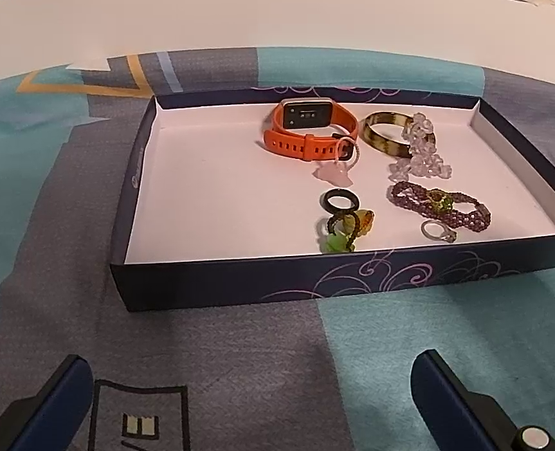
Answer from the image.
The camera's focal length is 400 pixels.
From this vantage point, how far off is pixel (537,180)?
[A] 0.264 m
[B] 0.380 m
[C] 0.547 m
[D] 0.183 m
[A]
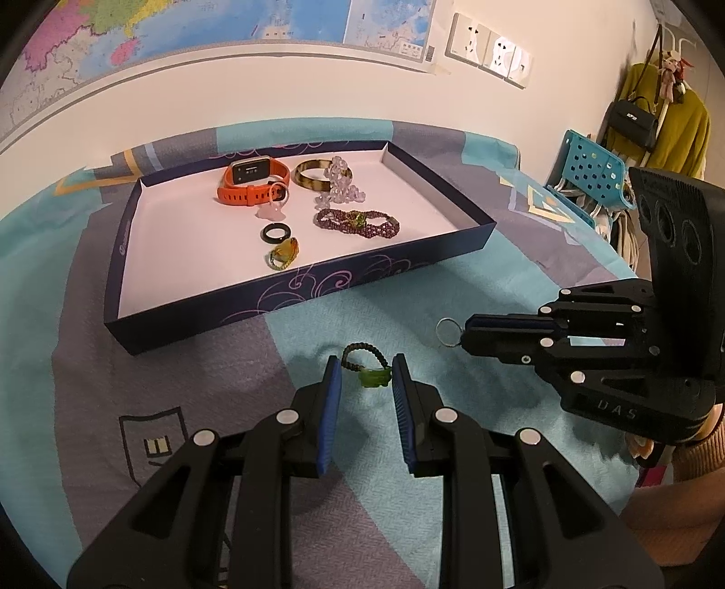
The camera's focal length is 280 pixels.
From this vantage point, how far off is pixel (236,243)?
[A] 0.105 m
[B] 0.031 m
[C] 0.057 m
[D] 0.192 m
[D]
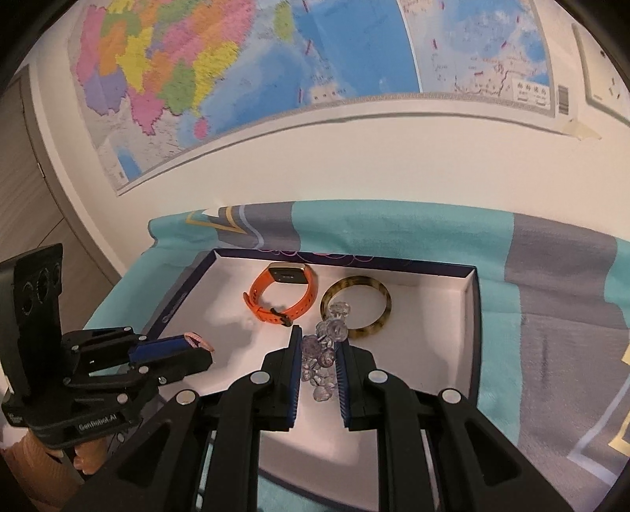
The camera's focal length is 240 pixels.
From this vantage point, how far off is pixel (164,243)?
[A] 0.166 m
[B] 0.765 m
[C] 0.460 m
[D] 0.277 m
[C]
